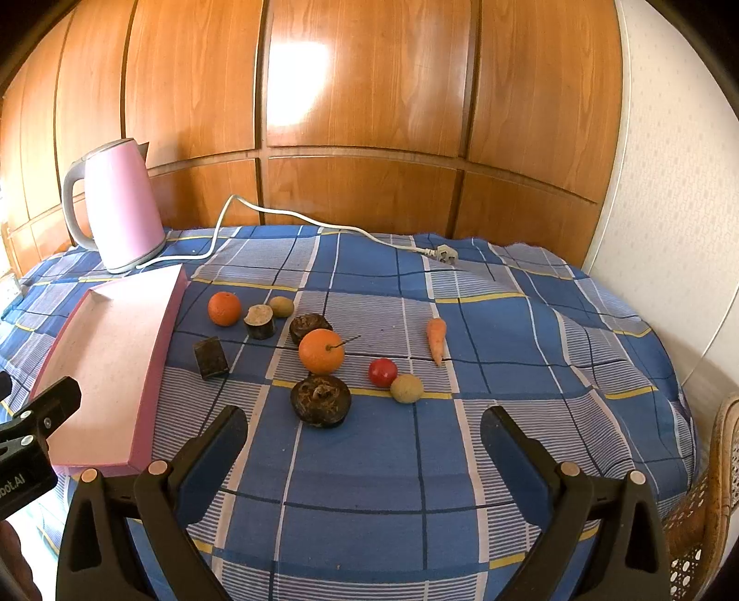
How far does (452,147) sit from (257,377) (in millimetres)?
497

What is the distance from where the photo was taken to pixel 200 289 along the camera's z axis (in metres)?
0.344

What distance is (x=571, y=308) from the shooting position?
1.265 ft

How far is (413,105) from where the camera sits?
1.284 feet

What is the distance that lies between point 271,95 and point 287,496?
590 millimetres

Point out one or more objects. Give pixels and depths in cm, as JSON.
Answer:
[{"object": "dark round fruit", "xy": [321, 401], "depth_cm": 20.7}, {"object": "carrot", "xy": [436, 340], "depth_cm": 29.0}]

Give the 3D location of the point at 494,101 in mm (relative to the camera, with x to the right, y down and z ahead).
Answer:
(244, -410, 363)

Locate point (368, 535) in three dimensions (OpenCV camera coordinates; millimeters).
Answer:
(3, 135, 143)

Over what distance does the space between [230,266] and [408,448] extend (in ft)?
1.182

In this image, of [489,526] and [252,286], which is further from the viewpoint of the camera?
[252,286]

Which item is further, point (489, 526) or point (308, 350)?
point (308, 350)

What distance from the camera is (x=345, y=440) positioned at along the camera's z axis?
0.204 meters

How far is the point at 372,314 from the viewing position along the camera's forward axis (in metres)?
0.336

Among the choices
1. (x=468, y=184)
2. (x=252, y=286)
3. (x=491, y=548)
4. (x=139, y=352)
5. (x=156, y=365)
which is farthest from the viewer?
(x=468, y=184)

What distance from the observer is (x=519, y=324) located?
32.5 cm

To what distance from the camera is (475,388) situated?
25.3 cm

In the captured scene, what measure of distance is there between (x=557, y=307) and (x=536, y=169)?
29.6cm

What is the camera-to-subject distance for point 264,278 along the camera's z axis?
379 millimetres
